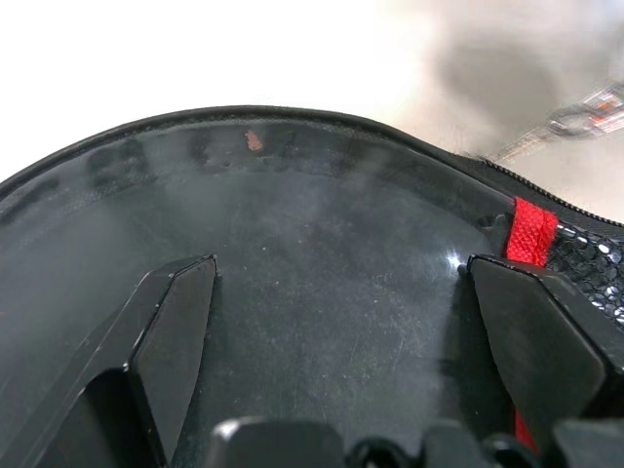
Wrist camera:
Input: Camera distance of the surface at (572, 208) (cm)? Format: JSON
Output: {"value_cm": 10.9}
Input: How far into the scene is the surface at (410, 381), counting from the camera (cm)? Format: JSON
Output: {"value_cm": 9.2}
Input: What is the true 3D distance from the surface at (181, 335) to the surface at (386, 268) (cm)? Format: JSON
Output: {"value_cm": 5.5}
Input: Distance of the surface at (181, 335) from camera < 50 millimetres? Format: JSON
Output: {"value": false}
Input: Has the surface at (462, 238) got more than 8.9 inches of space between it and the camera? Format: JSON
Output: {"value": false}
